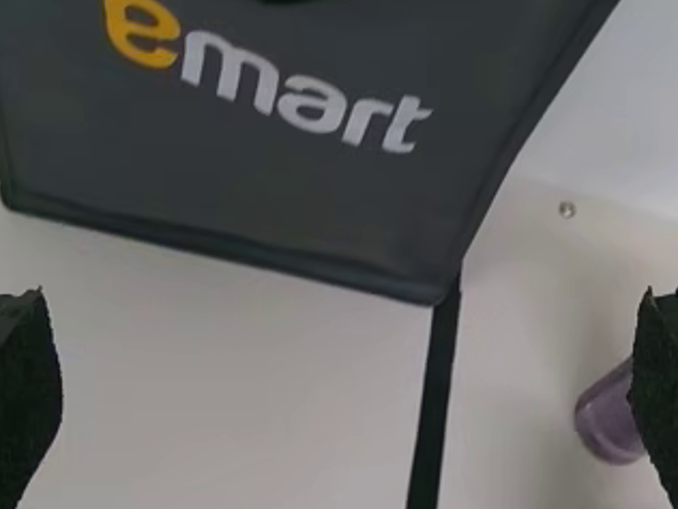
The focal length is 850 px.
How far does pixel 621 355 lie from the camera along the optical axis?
58.9 cm

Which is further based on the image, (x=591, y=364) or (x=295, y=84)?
(x=591, y=364)

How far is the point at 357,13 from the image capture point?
337 millimetres

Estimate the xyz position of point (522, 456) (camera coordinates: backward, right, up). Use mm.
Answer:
(-536, 119, -130)

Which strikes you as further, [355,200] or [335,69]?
[355,200]

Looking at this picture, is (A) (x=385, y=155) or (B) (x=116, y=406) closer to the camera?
(A) (x=385, y=155)

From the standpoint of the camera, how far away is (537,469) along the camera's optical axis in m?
0.534

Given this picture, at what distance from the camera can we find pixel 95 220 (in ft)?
1.788

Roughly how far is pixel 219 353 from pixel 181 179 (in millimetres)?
114

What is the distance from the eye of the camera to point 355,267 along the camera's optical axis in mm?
548

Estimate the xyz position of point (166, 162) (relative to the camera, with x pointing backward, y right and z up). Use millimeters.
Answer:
(-472, -94, 51)

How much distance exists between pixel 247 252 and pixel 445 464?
7.23 inches

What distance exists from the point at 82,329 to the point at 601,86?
36.9cm

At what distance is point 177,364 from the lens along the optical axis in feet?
1.711

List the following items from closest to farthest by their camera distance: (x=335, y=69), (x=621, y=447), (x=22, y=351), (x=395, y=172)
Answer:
(x=22, y=351), (x=335, y=69), (x=395, y=172), (x=621, y=447)

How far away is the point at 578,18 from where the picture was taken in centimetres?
34.0

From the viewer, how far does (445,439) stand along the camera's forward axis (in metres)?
0.531

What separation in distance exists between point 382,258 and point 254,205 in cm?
9.1

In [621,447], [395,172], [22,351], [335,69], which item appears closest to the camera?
[22,351]

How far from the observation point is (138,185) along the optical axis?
50.1 cm

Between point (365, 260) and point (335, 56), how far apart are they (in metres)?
0.199

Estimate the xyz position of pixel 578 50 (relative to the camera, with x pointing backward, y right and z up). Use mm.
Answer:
(-358, 104, 88)

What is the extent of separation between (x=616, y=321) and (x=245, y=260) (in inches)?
10.66
